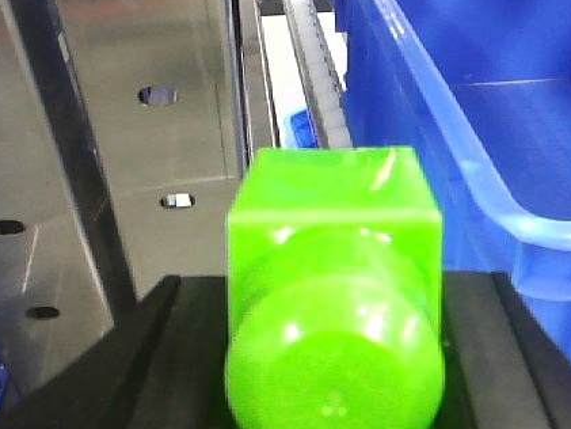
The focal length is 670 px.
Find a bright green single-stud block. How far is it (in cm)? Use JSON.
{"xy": [337, 368], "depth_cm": 8.2}
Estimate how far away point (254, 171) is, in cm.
11.0
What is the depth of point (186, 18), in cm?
21.0
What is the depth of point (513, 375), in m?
0.085
